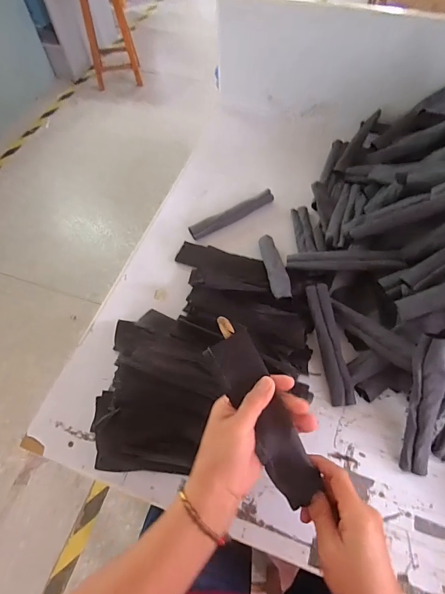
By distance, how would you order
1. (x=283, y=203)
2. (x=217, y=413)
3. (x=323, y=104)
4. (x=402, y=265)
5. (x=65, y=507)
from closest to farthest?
(x=217, y=413) → (x=402, y=265) → (x=283, y=203) → (x=323, y=104) → (x=65, y=507)

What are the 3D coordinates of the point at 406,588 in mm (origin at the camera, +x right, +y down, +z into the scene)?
(221, 350, 431)

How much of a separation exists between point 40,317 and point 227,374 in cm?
147.5

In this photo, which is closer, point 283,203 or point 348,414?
point 348,414

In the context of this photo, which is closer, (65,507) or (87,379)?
(87,379)

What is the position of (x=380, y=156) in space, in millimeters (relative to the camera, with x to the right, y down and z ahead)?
(312, -277, 709)

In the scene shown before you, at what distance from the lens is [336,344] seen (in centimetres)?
55.1

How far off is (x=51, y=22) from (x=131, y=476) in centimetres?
271.6

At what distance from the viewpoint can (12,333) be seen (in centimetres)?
157.2

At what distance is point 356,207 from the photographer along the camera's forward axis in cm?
66.7

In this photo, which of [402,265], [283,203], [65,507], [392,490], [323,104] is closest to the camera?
[392,490]

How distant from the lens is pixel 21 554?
1085mm

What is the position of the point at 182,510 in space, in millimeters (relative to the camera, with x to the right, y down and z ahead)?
(-38, 202, 339)

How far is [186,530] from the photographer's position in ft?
1.100

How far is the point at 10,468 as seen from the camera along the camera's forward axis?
1.230m

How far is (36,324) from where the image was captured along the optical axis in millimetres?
1588

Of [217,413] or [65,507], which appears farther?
[65,507]

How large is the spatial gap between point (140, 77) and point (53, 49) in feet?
1.847

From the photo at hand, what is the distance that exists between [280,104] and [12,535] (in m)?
1.468

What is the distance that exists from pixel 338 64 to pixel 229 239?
497 mm

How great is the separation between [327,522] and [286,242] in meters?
0.466

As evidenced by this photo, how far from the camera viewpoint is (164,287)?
65.5cm

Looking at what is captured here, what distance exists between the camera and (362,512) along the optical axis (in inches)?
13.04
